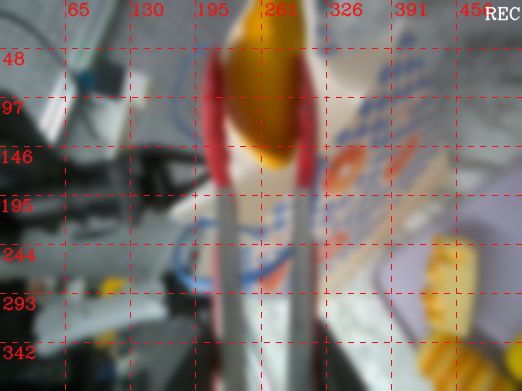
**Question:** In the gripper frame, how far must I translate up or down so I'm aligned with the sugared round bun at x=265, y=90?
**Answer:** Approximately 81 mm up.

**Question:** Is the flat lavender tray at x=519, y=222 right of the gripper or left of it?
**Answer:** Should be right.

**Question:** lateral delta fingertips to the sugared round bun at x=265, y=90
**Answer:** Close to 1 mm right.

